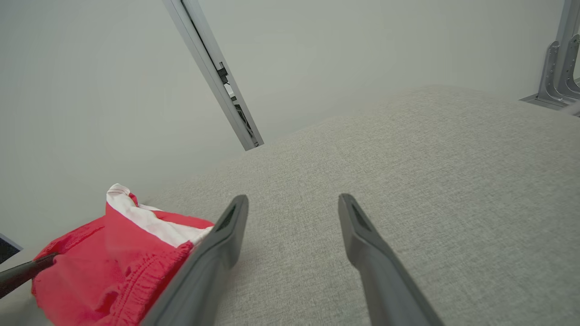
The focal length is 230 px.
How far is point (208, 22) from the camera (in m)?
0.525
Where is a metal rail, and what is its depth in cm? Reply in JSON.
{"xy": [213, 76], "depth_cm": 58.1}
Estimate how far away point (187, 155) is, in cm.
67.3
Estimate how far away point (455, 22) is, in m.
0.572
